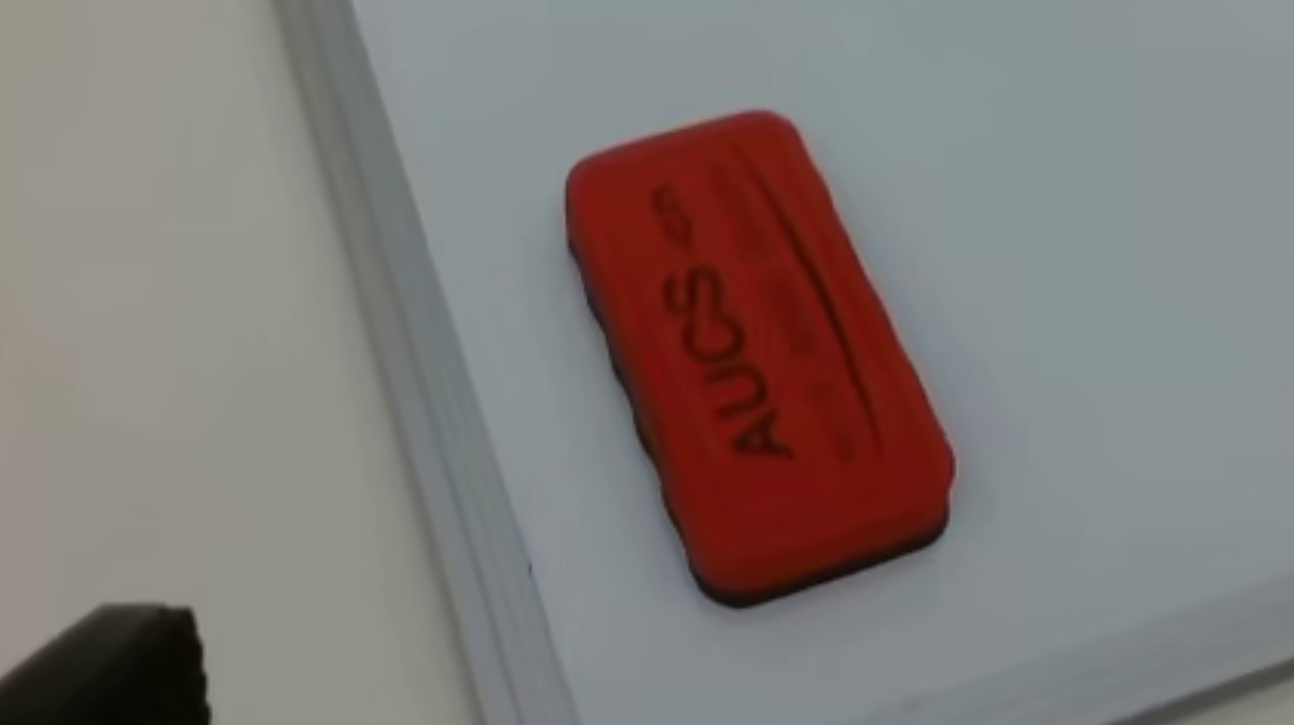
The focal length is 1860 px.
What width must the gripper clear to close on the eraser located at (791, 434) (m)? About 0.056 meters across.
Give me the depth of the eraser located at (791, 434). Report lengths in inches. Roughly 14.8 inches.
